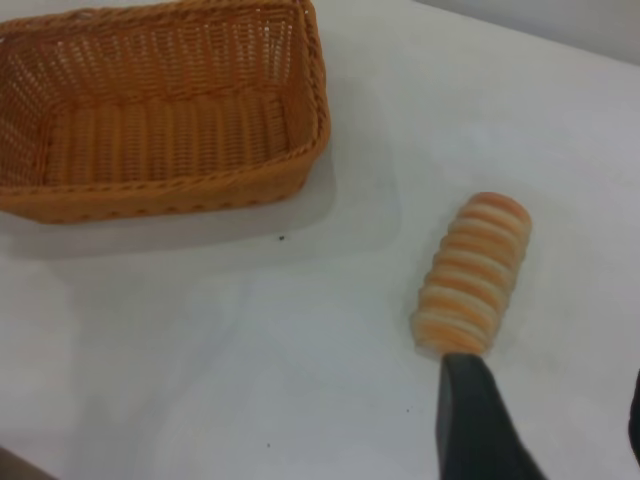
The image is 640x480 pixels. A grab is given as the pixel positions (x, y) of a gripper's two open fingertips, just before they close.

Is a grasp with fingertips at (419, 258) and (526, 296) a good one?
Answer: Yes

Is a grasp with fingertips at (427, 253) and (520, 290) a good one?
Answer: Yes

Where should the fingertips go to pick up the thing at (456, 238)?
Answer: [[420, 258], [524, 297]]

